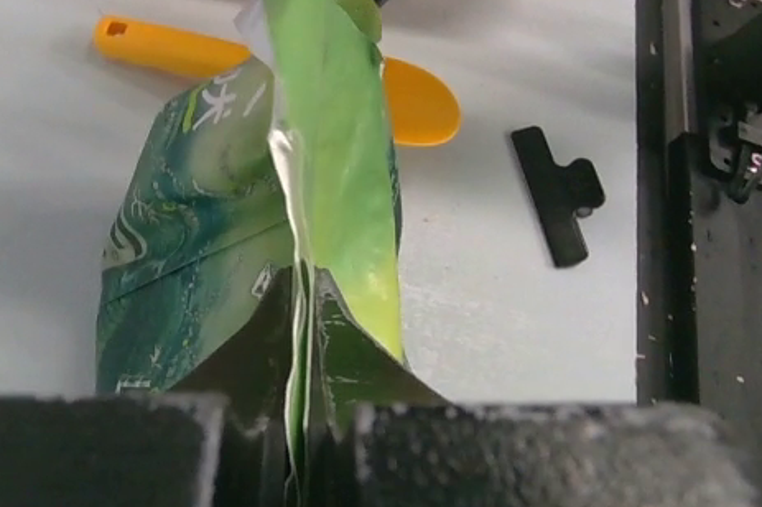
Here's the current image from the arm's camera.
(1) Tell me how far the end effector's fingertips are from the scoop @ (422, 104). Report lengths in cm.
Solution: 26.7 centimeters
